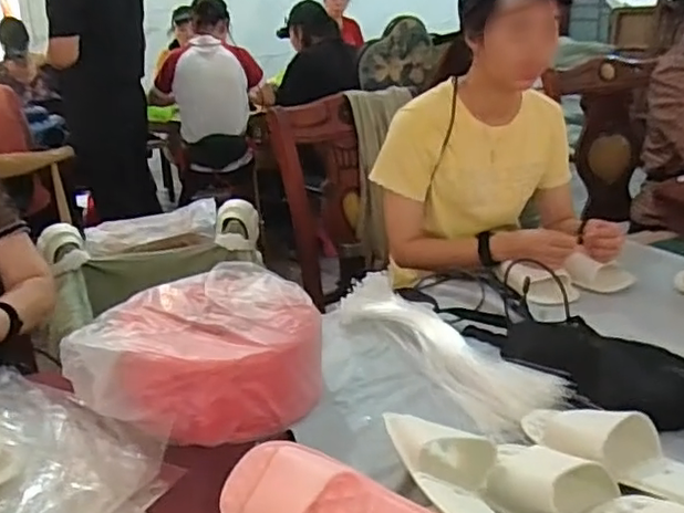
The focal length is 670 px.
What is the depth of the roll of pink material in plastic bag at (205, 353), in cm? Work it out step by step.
Edge pixels: (59, 353), (321, 353)
Real span ≈ 36.4 cm
Apparent span = 321 - 59 = 262 px
Depth = focal length × real span / apparent span = 670 × 36.4 / 262 = 93.1 cm
